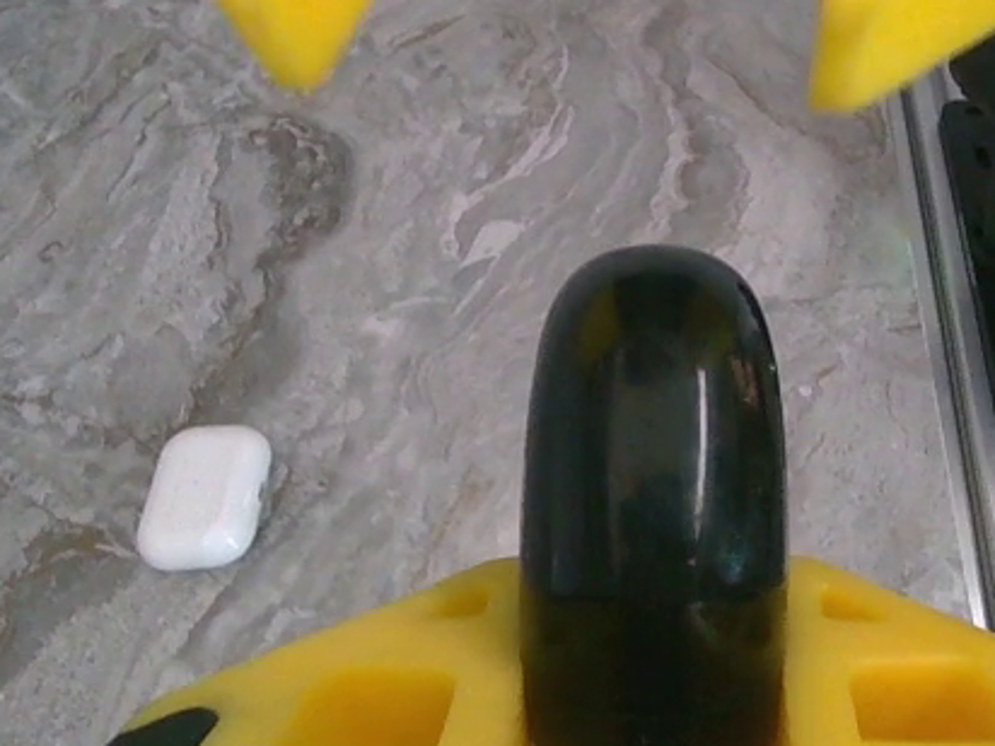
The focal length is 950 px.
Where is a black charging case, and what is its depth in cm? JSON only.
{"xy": [650, 563], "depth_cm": 6.1}
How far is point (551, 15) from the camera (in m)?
0.590
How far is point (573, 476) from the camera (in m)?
0.064
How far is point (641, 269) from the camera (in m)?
0.073
